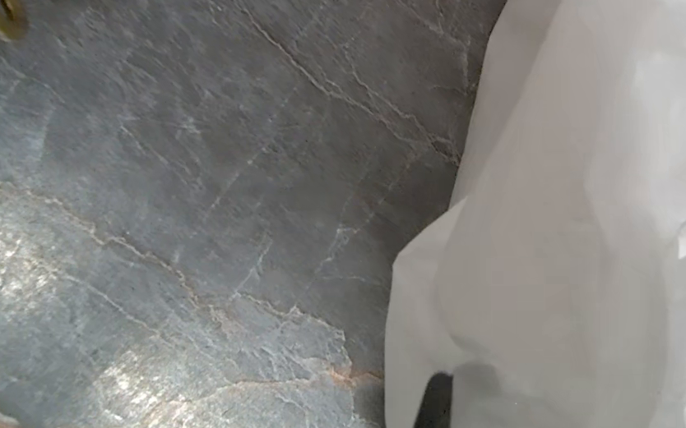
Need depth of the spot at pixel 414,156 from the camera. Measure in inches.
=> Relative to the camera, the spot at pixel 414,156 sits at a depth of 6.7in.
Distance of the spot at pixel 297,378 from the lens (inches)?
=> Seen from the camera, the spot at pixel 297,378 lies at a depth of 7.0in.
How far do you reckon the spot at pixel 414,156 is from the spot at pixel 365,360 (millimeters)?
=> The spot at pixel 365,360 lies at a distance from the spot at pixel 414,156 of about 60mm.
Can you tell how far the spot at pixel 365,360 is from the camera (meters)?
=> The z-distance from the camera to the spot at pixel 365,360 is 0.180m.
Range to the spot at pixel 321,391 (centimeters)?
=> In this image, the depth of the spot at pixel 321,391 is roughly 17.9cm.
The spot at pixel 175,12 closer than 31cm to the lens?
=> Yes
